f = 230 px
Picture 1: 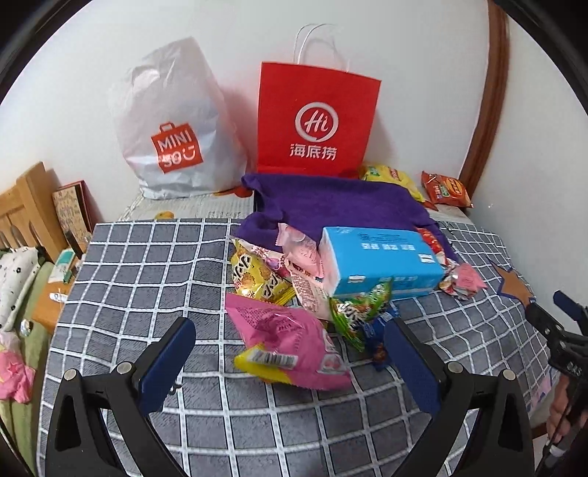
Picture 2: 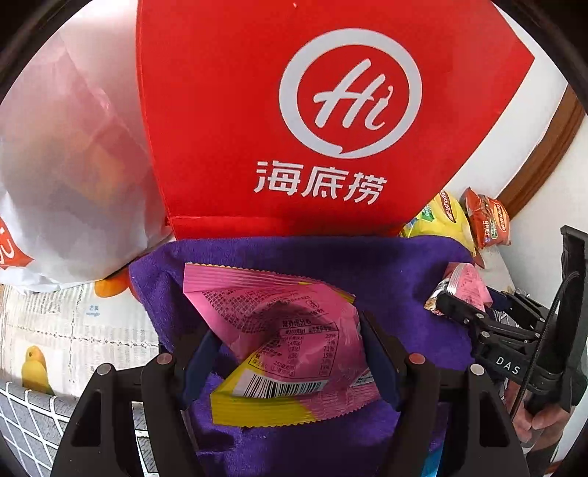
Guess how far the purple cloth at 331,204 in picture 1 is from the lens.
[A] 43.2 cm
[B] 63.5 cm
A
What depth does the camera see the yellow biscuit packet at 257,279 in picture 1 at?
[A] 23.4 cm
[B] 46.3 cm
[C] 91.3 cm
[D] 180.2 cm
A
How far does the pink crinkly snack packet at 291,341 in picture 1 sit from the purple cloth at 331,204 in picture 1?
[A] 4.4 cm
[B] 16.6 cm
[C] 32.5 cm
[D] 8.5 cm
C
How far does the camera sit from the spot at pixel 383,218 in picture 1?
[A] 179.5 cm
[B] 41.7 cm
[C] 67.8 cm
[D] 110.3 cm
B
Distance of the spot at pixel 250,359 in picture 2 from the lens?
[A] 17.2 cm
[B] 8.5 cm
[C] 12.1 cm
B
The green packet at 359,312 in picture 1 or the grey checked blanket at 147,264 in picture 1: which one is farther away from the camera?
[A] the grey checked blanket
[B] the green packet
A
